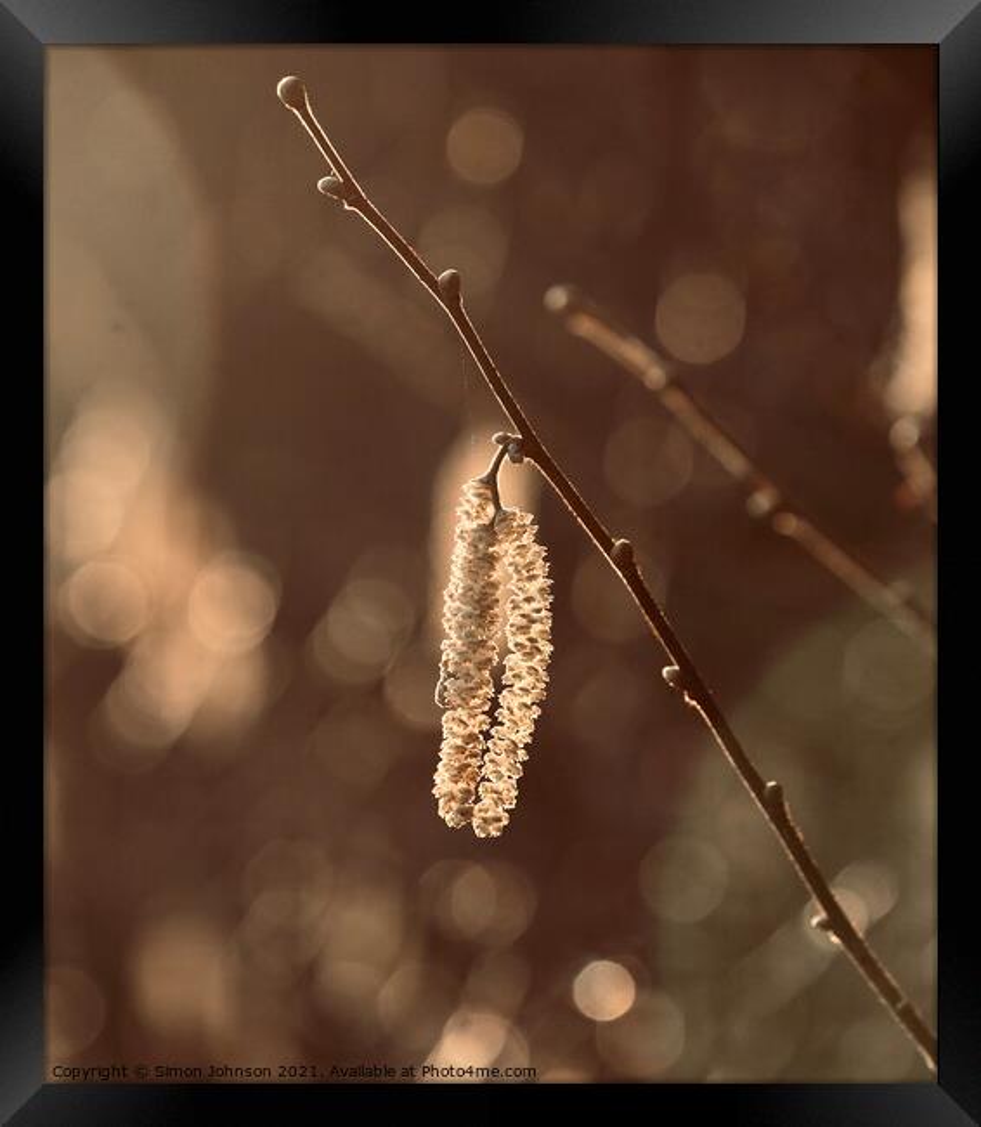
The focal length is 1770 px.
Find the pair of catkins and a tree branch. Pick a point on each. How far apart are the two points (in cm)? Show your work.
Pair of catkins: at (472, 657), depth ≈ 27.9 cm
Tree branch: at (617, 562), depth ≈ 26.8 cm
Offset across the image ≈ 2.7 cm
Depth offset = 27.9 − 26.8 = 1.1 cm
Straight-line distance = √(offset across the image² + depth offset²) = √(2.7² + 1.1²) = 2.9 cm
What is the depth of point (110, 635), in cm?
41.6
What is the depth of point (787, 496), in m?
0.42
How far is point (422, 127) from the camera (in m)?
0.40
